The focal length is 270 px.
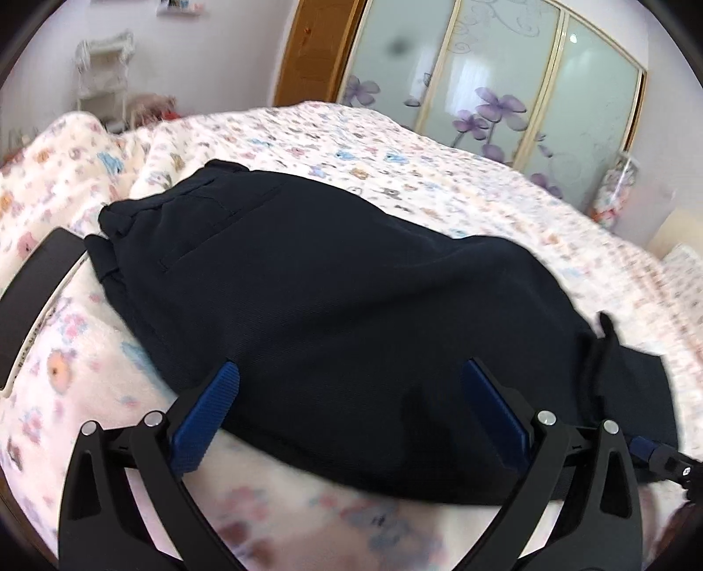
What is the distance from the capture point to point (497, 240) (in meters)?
0.243

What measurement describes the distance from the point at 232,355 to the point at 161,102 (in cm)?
199.8

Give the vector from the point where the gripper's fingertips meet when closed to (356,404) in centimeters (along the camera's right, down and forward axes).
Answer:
(0.3, 1.6, -2.0)

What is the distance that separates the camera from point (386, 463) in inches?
3.67

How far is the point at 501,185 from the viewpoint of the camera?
31.90 inches

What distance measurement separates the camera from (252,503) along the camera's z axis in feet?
0.220

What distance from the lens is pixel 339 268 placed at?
16.1 centimetres

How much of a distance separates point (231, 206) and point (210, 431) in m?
0.158

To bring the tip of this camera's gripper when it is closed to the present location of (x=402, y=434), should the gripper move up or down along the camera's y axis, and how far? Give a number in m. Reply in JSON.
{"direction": "down", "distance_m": 0.029}

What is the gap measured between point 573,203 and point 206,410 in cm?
250.8

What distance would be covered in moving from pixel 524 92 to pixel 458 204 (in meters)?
1.943

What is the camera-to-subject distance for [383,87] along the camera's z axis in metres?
1.714

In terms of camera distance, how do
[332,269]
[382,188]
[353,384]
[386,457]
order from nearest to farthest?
[386,457], [353,384], [332,269], [382,188]

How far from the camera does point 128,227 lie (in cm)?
13.2

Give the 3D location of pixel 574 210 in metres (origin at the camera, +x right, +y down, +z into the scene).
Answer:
(1.020, -0.350, 0.876)

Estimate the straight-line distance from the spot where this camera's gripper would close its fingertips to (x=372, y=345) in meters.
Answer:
0.014

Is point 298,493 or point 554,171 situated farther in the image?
point 554,171

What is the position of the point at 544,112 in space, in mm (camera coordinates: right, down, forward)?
(1461, -1318, 1310)

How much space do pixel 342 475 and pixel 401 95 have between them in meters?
2.295

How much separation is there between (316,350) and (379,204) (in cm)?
24.6

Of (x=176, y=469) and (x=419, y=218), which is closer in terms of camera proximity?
(x=176, y=469)

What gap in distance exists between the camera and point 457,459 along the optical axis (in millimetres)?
97

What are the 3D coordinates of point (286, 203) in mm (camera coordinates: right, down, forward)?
(-50, -65, 199)

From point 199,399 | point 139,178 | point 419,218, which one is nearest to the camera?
point 199,399

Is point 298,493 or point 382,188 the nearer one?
point 298,493

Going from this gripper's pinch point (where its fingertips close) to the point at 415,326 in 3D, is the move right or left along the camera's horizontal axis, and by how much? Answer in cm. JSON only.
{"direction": "right", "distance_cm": 3.8}

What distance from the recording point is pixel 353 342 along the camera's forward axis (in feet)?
0.442
